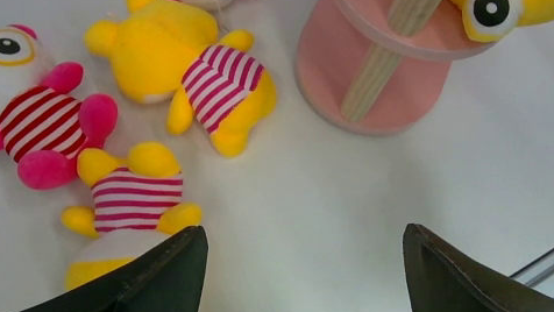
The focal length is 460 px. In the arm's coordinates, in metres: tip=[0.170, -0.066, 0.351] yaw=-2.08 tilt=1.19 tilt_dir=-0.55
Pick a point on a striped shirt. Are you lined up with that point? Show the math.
Striped shirt: at (220, 79)
Where the gripper would land if it went straight down: (269, 300)
Offset right in the picture ≈ -0.055 m
Offset up in the picture ≈ 0.203 m
Picture right, in the arm's axes = (cos(yaw), sin(yaw)) = (cos(-2.08), sin(-2.08)) = (-0.487, -0.873)
Picture up, in the arm's axes = (-sin(yaw), cos(yaw)) = (0.873, -0.487)
Move = offset right × picture right + offset up × picture up = -0.055 × (-0.487, -0.873) + 0.203 × (0.873, -0.487) = (0.204, -0.051) m
Goal = tip + move = (0.170, -0.066) + (0.204, -0.051) = (0.374, -0.117) m
Distance to move = √(0.204² + (-0.051)²) = 0.210 m
Lined up (within 0.02 m)? 0.210 ≥ 0.02, so no
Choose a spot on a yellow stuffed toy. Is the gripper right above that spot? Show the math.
Yellow stuffed toy: at (163, 50)
Where the gripper would land if it went straight down: (269, 300)
Offset right in the picture ≈ -0.113 m
Offset up in the picture ≈ 0.230 m
Picture right, in the arm's axes = (cos(yaw), sin(yaw)) = (cos(-2.08), sin(-2.08)) = (-0.487, -0.873)
Picture up, in the arm's axes = (-sin(yaw), cos(yaw)) = (0.873, -0.487)
Move = offset right × picture right + offset up × picture up = -0.113 × (-0.487, -0.873) + 0.230 × (0.873, -0.487) = (0.256, -0.013) m
Goal = tip + move = (0.170, -0.066) + (0.256, -0.013) = (0.426, -0.079) m
Distance to move = √(0.256² + (-0.013)²) = 0.256 m
Lined up (within 0.02 m)? 0.256 ≥ 0.02, so no
